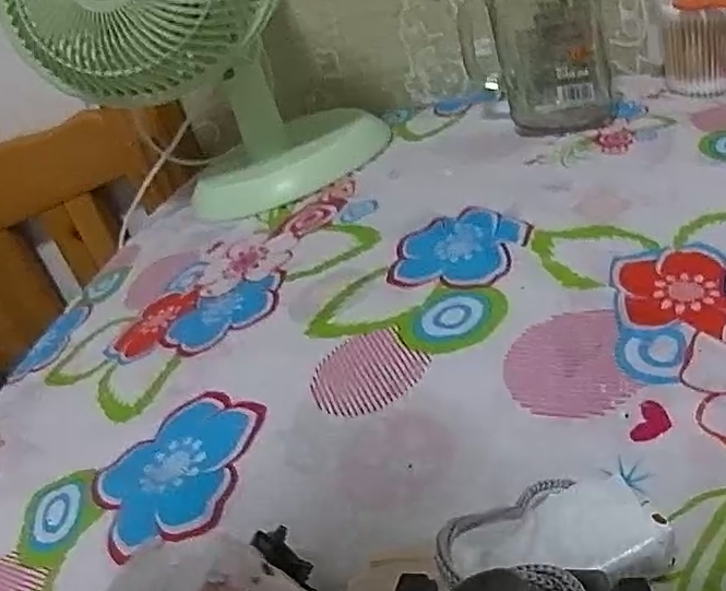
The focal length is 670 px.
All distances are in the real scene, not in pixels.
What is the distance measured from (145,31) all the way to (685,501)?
408 mm

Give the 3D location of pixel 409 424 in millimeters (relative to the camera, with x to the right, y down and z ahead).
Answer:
(17, 48, 249)

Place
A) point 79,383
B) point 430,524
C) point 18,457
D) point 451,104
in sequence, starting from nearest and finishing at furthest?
point 430,524, point 18,457, point 79,383, point 451,104

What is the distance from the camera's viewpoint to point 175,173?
0.683 meters

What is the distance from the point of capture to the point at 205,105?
26.69 inches

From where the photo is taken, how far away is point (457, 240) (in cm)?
35.9

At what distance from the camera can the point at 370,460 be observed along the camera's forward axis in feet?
0.787

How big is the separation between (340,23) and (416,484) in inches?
19.57

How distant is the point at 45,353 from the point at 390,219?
0.259m

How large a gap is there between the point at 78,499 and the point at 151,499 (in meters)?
0.049

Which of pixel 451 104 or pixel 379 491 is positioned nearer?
pixel 379 491

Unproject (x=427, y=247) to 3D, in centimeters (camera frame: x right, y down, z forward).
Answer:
(3.4, -2.6, 36.6)

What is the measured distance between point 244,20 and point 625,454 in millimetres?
363

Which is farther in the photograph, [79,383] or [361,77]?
[361,77]

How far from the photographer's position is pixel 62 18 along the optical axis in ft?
1.324

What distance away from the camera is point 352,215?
436mm

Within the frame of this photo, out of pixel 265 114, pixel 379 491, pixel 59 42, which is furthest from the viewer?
pixel 265 114

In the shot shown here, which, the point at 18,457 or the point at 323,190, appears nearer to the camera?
the point at 18,457

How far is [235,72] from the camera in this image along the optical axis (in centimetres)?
51.0

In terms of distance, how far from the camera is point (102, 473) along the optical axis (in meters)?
0.297

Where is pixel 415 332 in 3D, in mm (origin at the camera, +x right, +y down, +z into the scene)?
(23, 17, 300)

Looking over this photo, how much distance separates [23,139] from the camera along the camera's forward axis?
72.4 cm

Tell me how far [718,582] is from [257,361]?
0.769ft
